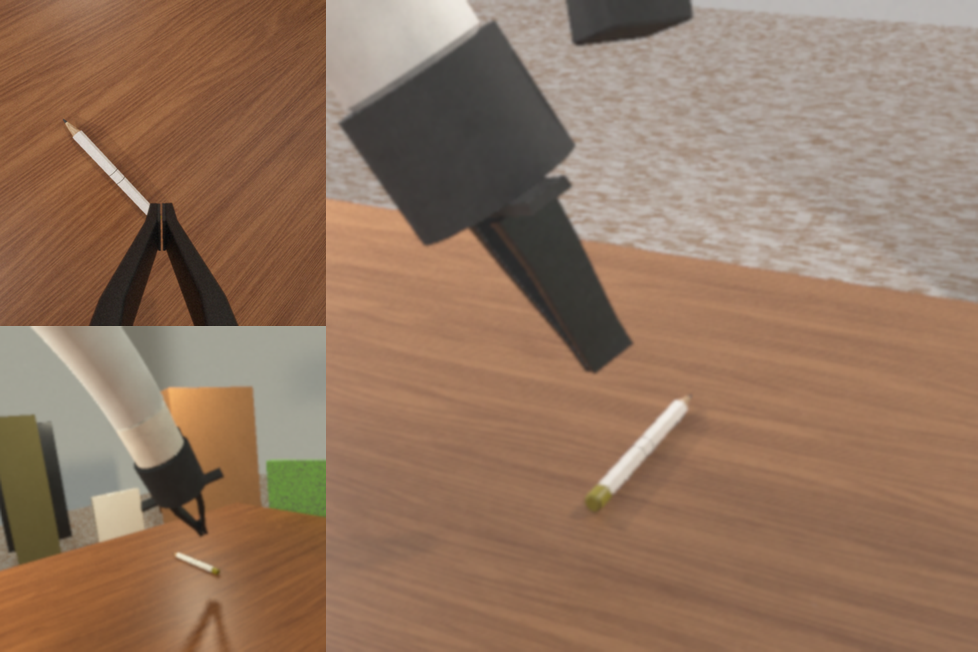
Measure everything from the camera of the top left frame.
Prompt: Range to the spot at (270, 289)? Use a full sentence.
Response: From the viewpoint of this photo, the spot at (270, 289) is 253 mm away.

Prompt: i need the depth for the pencil at (108, 167)
Use a full sentence.
Response: The distance between the camera and the pencil at (108, 167) comes out to 187 mm.

Prompt: Compute the depth of the spot at (83, 75) in camera coordinates. Use a full sentence.
Response: From the lens, the spot at (83, 75) is about 189 mm away.

Prompt: What is the distance between the camera and the spot at (201, 161)? Use a full sentence.
Response: The estimated depth of the spot at (201, 161) from the camera is 225 mm.

Prompt: Between the spot at (7, 162) and the spot at (313, 278), which is further from where the shot was taken? Use a full sentence.
Response: In this photo, of the spot at (313, 278) and the spot at (7, 162), the more distant one is the spot at (313, 278).

Prompt: Tell me the distance from the viewpoint to the spot at (152, 42). Use a full sentence.
Response: From where the picture was taken, the spot at (152, 42) is about 209 mm away.

